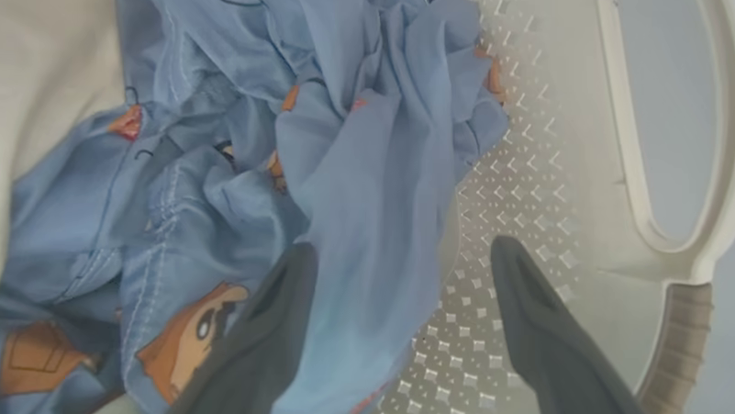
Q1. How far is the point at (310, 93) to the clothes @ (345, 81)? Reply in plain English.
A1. That's roughly 1.2 centimetres.

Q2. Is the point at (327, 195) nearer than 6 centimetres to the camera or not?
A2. no

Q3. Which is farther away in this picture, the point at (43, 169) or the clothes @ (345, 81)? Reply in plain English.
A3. That's the point at (43, 169).

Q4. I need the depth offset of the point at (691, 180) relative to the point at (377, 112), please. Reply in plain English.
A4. Around 17.9 centimetres deeper.

